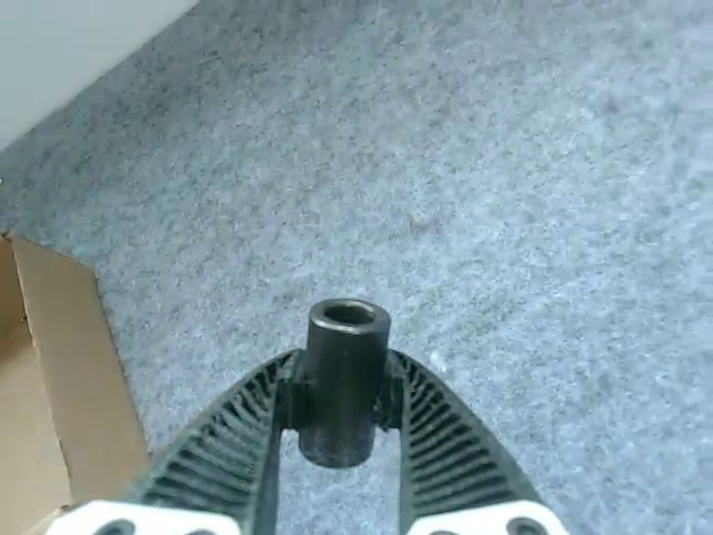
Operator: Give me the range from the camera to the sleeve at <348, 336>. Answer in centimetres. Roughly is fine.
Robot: 10 centimetres
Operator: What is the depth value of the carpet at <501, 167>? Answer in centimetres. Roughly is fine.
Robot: 22 centimetres
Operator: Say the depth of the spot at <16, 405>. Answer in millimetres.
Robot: 275 millimetres
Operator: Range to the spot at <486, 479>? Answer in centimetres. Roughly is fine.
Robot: 8 centimetres
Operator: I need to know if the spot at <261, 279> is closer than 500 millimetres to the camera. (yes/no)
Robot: yes
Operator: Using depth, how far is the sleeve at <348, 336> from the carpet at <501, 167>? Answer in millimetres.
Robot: 146 millimetres
